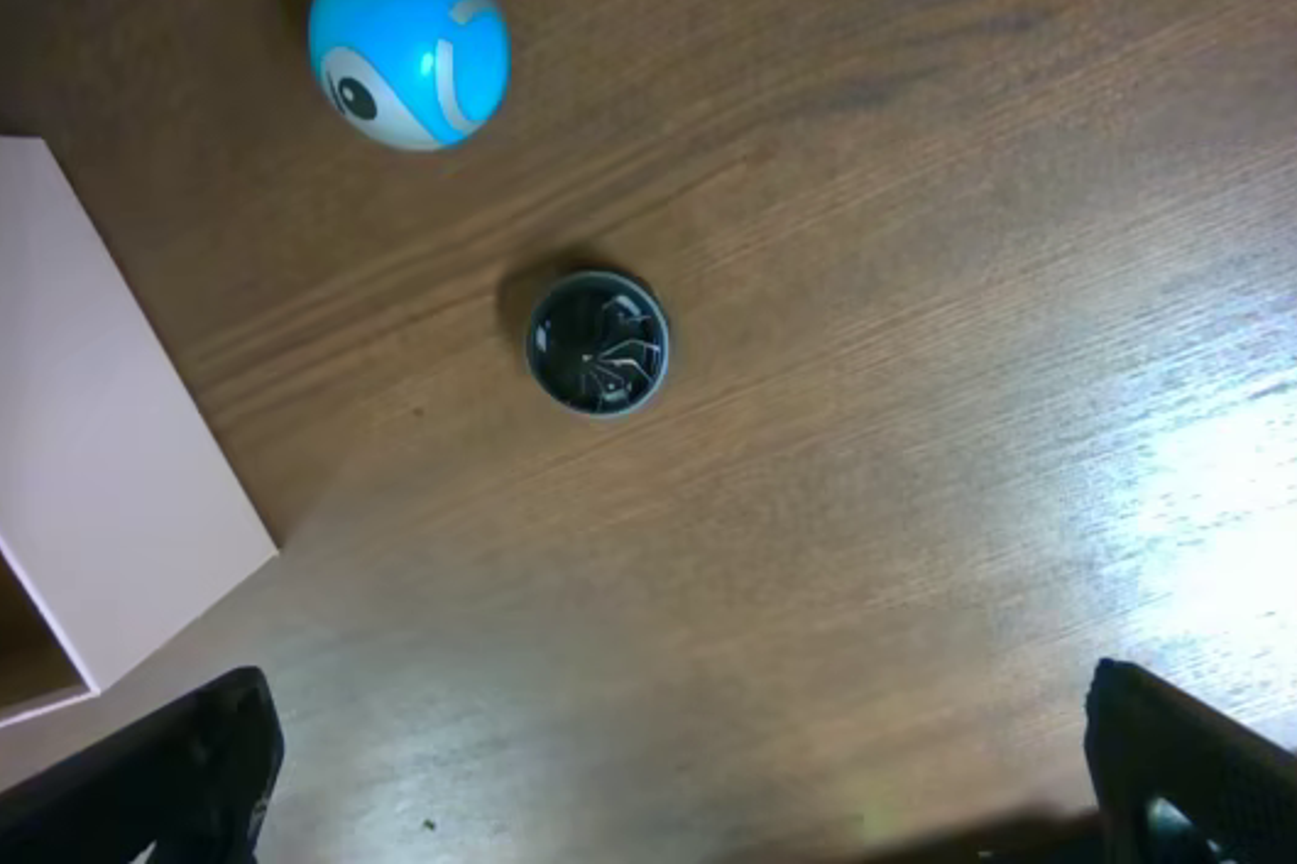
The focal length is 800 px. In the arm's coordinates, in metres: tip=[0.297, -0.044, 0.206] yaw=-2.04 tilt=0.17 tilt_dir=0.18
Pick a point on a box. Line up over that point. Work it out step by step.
Box: at (106, 537)
Where the gripper would land: (724, 349)
Error right in the image ≈ -0.204 m
Error up in the image ≈ -0.055 m
Image right, in the arm's axes = (cos(yaw), sin(yaw)) = (cos(-2.04), sin(-2.04)) = (-0.452, -0.892)
Image up, in the arm's axes = (-sin(yaw), cos(yaw)) = (0.892, -0.452)
Move = error right × image right + error up × image up = -0.204 × (-0.452, -0.892) + (-0.055) × (0.892, -0.452) = (0.043, 0.207) m
New position = tip + move = (0.297, -0.044) + (0.043, 0.207) = (0.340, 0.163) m
Distance to move = √(0.043² + 0.207²) = 0.211 m
Lined up to begin with (within 0.02 m)? 0.211 ≥ 0.02, so no
